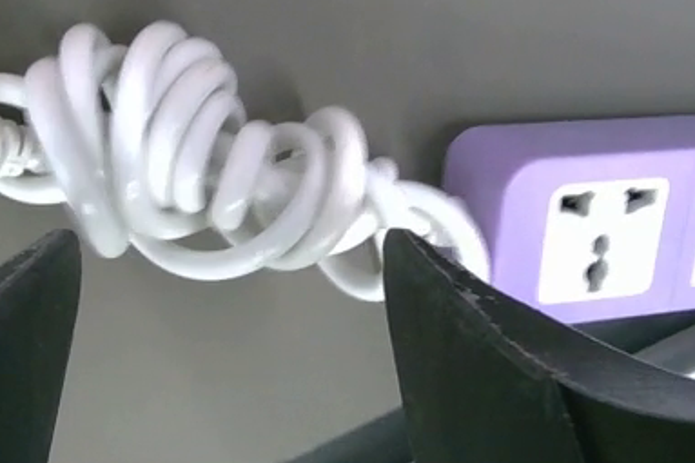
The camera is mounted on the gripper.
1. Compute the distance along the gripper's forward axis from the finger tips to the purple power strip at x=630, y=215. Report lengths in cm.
2.8 centimetres
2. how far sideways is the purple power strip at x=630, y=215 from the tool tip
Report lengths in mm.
right by 107 millimetres
